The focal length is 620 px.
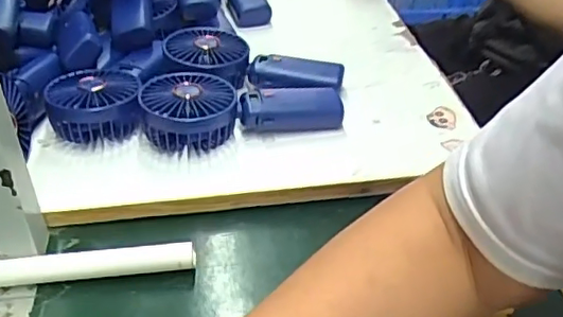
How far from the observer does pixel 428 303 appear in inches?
14.18

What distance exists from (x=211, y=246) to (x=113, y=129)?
0.524 ft

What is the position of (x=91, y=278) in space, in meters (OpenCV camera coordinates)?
(-0.141, 0.089, 0.449)

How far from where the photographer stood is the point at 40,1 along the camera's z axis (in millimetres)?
646

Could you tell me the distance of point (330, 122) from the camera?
1.874ft

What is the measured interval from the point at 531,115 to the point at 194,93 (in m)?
0.307

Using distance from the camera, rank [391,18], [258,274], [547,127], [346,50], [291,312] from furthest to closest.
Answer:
[391,18] → [346,50] → [258,274] → [291,312] → [547,127]

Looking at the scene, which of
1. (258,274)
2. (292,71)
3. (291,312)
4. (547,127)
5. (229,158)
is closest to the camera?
(547,127)

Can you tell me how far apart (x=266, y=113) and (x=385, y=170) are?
116 millimetres

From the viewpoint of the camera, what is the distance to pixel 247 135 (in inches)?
22.48

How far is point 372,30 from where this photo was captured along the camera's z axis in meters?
0.759

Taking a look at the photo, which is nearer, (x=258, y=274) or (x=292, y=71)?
(x=258, y=274)

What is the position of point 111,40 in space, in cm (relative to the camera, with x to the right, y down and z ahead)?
(-18.0, -12.4, 65.3)

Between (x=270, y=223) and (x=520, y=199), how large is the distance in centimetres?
23.7

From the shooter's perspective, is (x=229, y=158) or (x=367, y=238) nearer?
(x=367, y=238)

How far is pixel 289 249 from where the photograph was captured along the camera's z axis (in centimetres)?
49.3

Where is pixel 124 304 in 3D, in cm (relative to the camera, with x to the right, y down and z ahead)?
(-11.4, 10.6, 43.6)

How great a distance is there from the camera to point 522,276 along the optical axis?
1.134 feet

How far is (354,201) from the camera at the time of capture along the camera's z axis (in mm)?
528

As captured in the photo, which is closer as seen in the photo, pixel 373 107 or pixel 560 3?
pixel 373 107

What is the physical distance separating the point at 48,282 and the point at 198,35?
0.305 m

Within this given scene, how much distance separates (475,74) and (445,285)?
64.6 cm

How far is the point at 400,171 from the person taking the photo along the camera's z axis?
53.1cm
